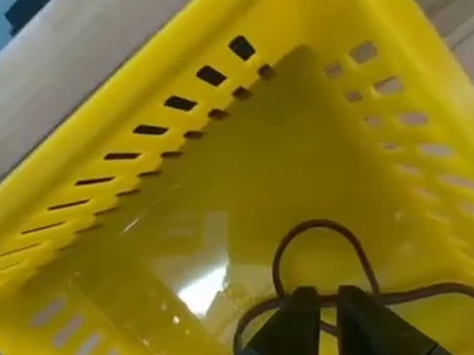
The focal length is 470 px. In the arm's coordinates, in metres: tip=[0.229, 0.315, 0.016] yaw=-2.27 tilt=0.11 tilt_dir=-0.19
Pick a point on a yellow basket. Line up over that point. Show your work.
Yellow basket: pixel (71, 302)
Where the gripper would land: (329, 277)
Offset right in the picture ≈ -0.071 m
Offset up in the picture ≈ -0.006 m
Picture right, in the arm's axes = (cos(yaw), sin(yaw)) = (cos(-2.27), sin(-2.27)) = (-0.644, -0.765)
Picture up, in the arm's axes = (-sin(yaw), cos(yaw)) = (0.765, -0.644)
Move = offset right × picture right + offset up × picture up = -0.071 × (-0.644, -0.765) + (-0.006) × (0.765, -0.644) = (0.041, 0.058) m
Target = tip + move = (0.229, 0.315) + (0.041, 0.058) = (0.270, 0.373) m
Length of the move = √(0.041² + 0.058²) = 0.071 m
Lined up already (within 0.02 m)? 0.071 ≥ 0.02, so no
